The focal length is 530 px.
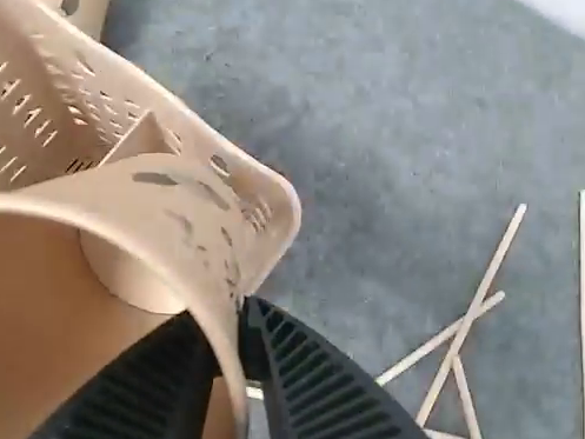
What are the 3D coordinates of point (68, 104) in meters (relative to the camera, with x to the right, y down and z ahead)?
(-0.112, -0.058, 0.265)

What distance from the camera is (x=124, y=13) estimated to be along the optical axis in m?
0.373

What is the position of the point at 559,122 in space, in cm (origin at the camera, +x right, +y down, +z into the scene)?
(20.0, -7.2, 40.5)

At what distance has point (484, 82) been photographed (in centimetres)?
40.2

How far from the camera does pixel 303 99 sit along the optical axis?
378 mm

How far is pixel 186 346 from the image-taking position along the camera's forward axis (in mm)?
109

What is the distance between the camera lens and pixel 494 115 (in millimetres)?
397

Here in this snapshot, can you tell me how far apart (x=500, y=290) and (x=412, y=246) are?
67 mm

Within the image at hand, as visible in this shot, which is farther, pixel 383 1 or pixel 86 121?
pixel 383 1

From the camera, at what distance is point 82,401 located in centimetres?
8.9

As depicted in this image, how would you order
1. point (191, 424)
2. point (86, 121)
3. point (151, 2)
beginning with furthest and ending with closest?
point (151, 2)
point (86, 121)
point (191, 424)

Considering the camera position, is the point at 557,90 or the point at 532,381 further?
the point at 557,90

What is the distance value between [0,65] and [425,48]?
293 mm

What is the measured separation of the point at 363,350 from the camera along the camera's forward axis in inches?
13.44

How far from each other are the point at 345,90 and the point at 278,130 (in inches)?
2.33

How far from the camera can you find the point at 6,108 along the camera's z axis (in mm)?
241

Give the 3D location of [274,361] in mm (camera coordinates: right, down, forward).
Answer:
(-4, 29, 106)

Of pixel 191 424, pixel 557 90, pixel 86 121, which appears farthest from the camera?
pixel 557 90

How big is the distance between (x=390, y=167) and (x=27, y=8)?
24.9 cm

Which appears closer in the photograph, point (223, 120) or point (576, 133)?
point (223, 120)

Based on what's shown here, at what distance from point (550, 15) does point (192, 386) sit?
44.0cm

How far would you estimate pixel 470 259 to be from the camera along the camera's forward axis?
0.366 meters

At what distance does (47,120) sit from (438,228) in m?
0.252
